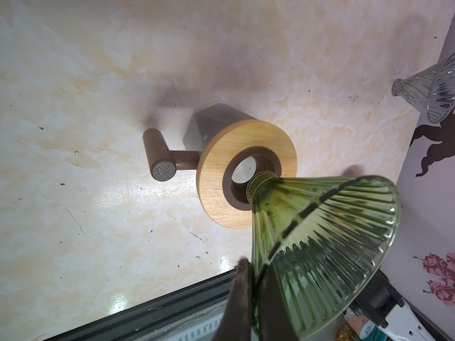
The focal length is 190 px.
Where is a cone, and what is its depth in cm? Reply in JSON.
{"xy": [432, 90], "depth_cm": 31.4}
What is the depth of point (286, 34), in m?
0.257
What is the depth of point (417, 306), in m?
0.593
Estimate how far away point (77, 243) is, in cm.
22.5
